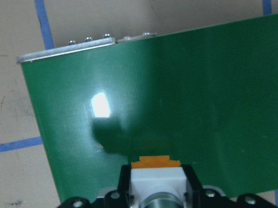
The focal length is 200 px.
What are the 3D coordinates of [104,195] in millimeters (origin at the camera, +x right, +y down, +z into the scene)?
(-21, 52, 112)

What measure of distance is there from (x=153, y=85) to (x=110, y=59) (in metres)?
0.040

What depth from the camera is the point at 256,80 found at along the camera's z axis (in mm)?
163

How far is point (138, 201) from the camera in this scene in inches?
5.11

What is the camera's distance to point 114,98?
0.163 metres

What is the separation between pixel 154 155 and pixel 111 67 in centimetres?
8.2

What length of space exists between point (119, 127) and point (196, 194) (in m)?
0.079

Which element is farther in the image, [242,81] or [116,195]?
[242,81]

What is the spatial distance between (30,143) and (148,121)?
161 mm

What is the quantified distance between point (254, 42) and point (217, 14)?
8.2 centimetres

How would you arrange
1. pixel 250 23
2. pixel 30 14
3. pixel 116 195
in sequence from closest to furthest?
pixel 116 195 < pixel 250 23 < pixel 30 14

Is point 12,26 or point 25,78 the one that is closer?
point 25,78

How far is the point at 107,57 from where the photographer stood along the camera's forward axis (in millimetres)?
157

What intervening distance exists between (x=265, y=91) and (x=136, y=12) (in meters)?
0.150

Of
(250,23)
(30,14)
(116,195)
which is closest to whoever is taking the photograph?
(116,195)

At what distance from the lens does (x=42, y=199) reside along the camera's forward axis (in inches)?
9.98

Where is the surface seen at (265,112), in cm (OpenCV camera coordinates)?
(10.4, 0.8, 16.7)

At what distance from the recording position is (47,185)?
0.250 m

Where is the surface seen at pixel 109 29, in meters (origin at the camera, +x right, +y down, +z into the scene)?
(-0.036, -0.081, 0.222)

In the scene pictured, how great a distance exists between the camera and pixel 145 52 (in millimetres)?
157

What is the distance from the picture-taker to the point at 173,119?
16.7 cm

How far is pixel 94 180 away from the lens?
0.175 meters
